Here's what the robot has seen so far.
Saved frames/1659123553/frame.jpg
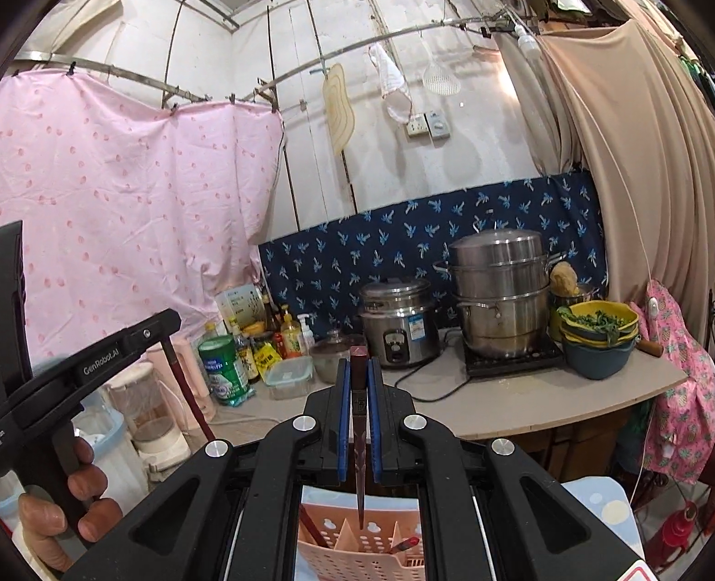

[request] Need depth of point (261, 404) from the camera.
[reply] I'd estimate 787 millimeters.
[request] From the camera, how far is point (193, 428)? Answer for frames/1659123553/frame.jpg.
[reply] 605 millimeters from the camera.
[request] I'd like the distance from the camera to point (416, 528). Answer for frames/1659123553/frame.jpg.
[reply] Maybe 241 millimeters.
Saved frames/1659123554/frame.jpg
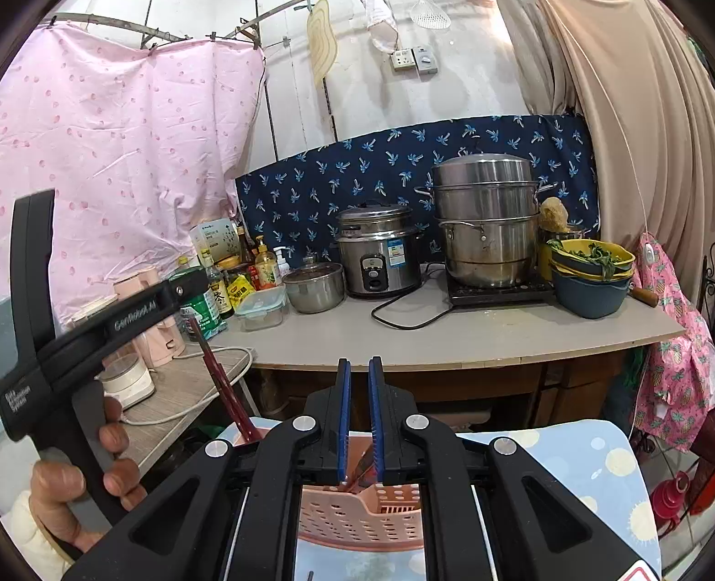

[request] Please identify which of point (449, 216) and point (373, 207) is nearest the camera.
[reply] It's point (449, 216).
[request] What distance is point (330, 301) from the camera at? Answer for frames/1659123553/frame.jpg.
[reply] It's about 1235 millimeters away.
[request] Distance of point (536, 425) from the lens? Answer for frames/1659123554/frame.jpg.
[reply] Roughly 640 millimeters from the viewpoint.
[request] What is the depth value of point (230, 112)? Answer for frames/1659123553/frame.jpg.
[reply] That's 944 millimeters.
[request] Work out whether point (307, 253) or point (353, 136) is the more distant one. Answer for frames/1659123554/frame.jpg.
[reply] Probably point (307, 253).
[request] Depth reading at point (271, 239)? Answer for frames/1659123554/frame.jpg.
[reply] Roughly 1194 millimeters.
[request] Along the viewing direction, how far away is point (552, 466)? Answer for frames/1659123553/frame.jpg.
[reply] About 566 millimeters from the camera.
